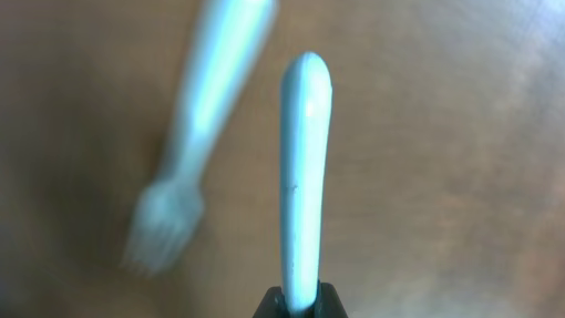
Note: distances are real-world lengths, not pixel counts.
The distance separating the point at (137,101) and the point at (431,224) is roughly 17 centimeters.
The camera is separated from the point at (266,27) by 18 centimeters.
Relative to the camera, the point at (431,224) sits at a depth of 19 centimeters.
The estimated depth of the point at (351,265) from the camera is 21 centimeters.
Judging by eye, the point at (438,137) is 18 centimeters from the camera.
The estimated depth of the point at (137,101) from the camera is 20 centimeters.
